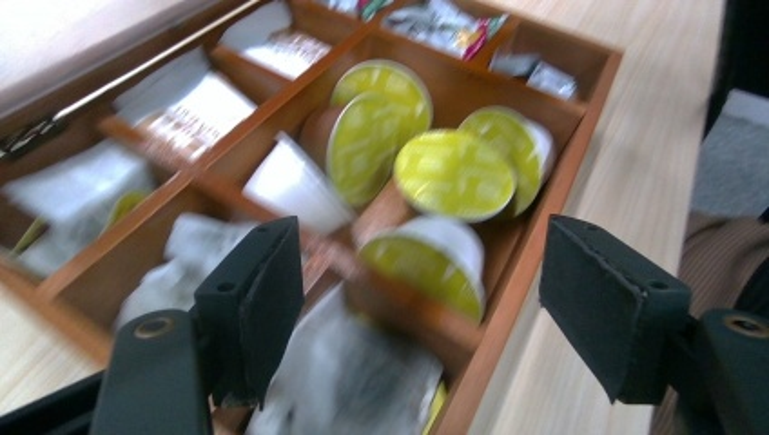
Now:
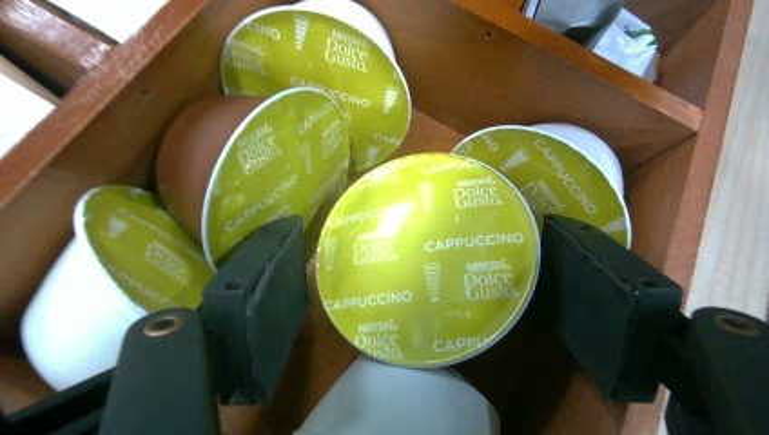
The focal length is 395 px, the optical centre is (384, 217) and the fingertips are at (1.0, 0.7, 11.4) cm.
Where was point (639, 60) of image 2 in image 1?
[553, 88]
